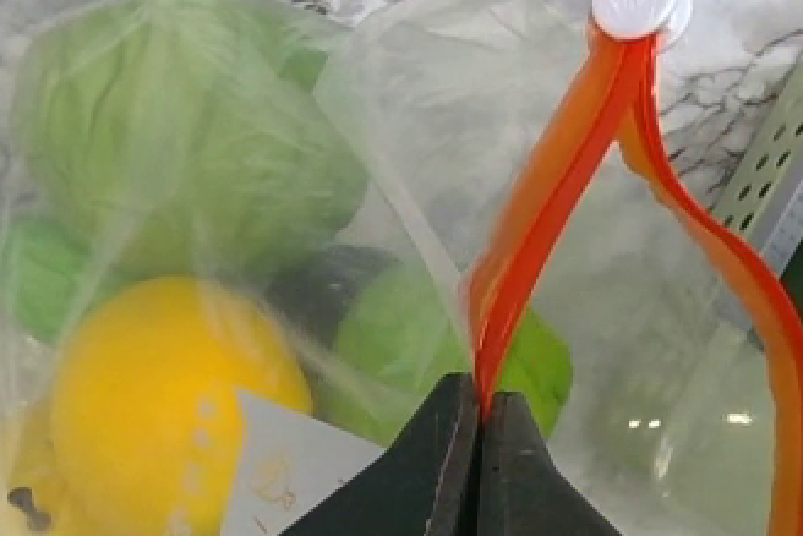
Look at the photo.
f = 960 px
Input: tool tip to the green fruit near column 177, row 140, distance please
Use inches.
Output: 8.0
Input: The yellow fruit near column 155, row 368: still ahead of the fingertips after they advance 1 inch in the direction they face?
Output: Yes.
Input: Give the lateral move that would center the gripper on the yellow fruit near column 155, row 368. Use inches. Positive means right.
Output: -3.3
